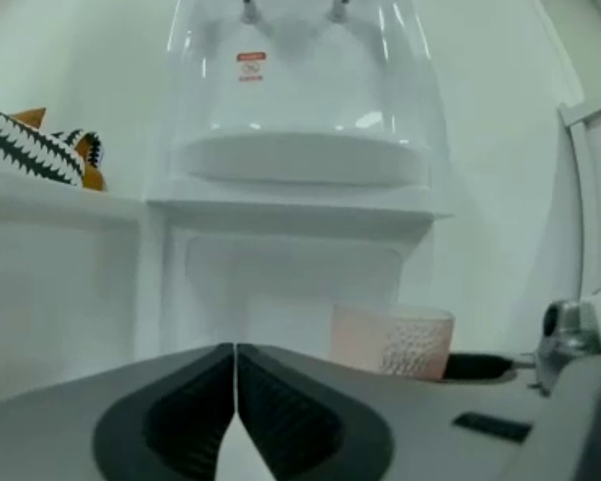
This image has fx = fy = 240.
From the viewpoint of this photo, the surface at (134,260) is 19.5 centimeters away.
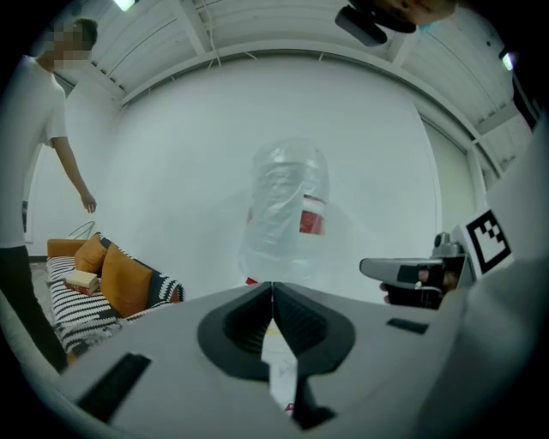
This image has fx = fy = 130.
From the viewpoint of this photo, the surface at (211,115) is 73.1 centimeters away.
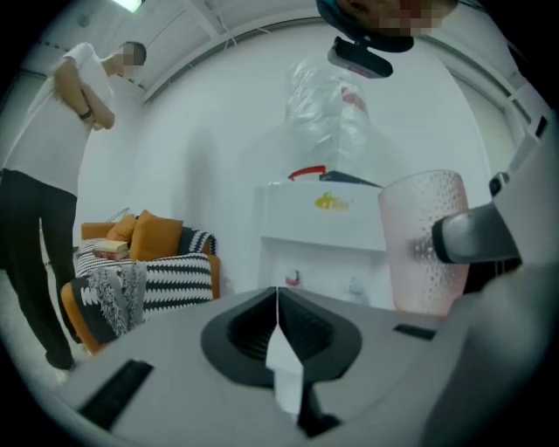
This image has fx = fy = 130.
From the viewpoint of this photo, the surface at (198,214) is 71.9 centimeters away.
